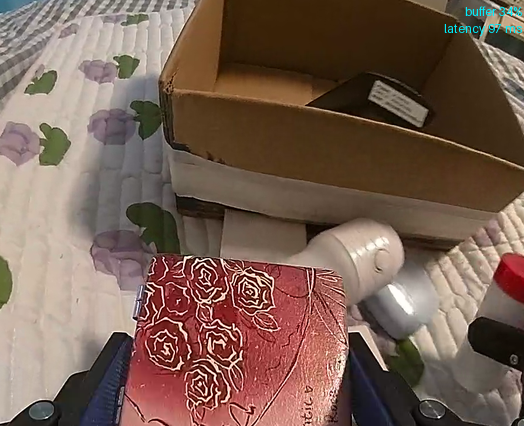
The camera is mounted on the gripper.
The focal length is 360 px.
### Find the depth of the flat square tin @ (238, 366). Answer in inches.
3.7 in

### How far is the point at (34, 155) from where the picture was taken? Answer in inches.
7.9 in

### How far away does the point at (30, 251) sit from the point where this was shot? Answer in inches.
6.0 in

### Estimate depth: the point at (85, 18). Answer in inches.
15.1 in

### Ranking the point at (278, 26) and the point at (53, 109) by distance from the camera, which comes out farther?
The point at (278, 26)

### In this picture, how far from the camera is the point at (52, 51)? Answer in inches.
12.0 in

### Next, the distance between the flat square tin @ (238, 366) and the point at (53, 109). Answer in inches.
10.0 in

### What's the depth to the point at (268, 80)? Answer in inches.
12.7 in

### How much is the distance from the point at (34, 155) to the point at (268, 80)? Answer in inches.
8.4 in

